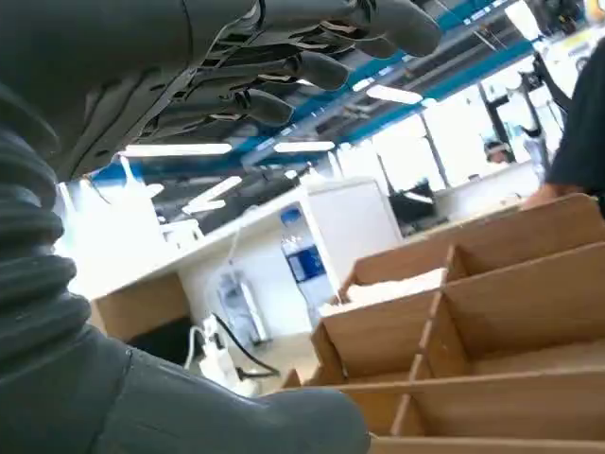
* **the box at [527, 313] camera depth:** 9.9 inches
